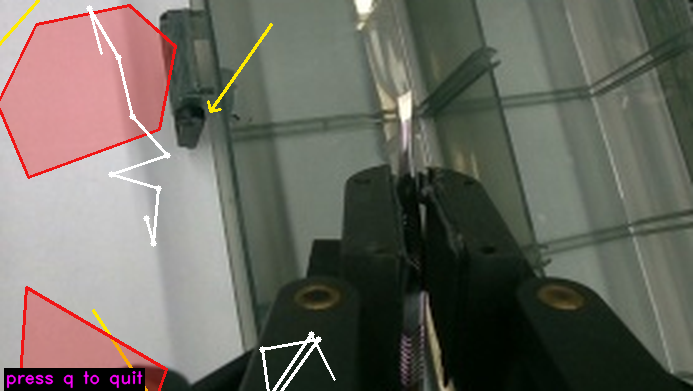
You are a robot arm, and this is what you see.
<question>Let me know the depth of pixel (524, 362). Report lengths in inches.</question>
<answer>The camera is 2.7 inches from pixel (524, 362).</answer>
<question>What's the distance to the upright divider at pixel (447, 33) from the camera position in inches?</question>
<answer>5.7 inches from the camera.</answer>
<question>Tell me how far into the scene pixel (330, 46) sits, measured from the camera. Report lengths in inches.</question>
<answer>I'd estimate 6.4 inches.</answer>
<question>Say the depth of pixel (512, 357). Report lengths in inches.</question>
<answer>I'd say 3.0 inches.</answer>
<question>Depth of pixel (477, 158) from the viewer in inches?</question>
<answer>Depth: 5.5 inches.</answer>
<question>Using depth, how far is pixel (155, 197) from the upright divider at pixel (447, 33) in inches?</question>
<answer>Best guess: 3.5 inches.</answer>
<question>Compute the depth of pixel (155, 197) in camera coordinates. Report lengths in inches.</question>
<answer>Looks like 5.7 inches.</answer>
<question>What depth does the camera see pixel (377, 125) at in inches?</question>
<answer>Close to 6.4 inches.</answer>
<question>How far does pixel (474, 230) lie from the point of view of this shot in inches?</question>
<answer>Roughly 3.2 inches from the viewpoint.</answer>
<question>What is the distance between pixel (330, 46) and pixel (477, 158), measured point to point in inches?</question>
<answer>2.3 inches</answer>
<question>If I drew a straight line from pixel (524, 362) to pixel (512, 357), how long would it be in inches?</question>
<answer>roughly 0.3 inches</answer>
